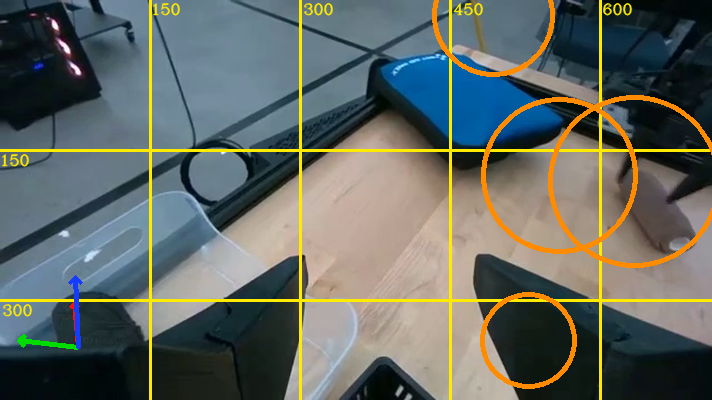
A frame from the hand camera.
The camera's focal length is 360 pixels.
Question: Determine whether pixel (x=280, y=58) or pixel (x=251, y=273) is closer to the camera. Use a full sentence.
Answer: Pixel (x=280, y=58) and pixel (x=251, y=273) differ in depth, and the closer of them is pixel (x=251, y=273).

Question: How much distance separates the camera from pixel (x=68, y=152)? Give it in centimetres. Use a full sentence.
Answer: Relative to the camera, pixel (x=68, y=152) sits at a depth of 175 centimetres.

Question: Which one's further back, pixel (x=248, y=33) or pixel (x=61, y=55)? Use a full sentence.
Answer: From the camera's viewpoint, the farther of pixel (x=248, y=33) and pixel (x=61, y=55) is pixel (x=248, y=33).

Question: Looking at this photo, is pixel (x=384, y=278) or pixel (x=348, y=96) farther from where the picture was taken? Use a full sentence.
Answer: Depth comparison of pixel (x=384, y=278) and pixel (x=348, y=96): the farther is pixel (x=348, y=96).

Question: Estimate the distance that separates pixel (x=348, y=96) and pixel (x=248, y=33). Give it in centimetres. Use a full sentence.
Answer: The distance separating pixel (x=348, y=96) and pixel (x=248, y=33) is roughly 118 centimetres.

